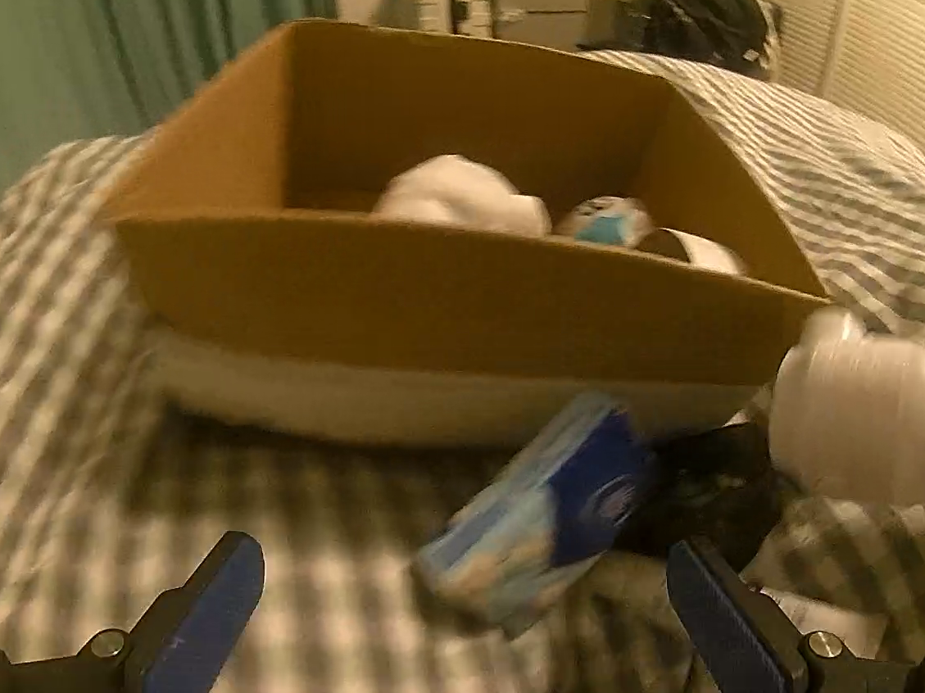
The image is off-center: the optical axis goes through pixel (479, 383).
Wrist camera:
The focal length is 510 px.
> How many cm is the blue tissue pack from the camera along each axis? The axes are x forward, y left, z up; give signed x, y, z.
(13.6, -1.6, -4.3)
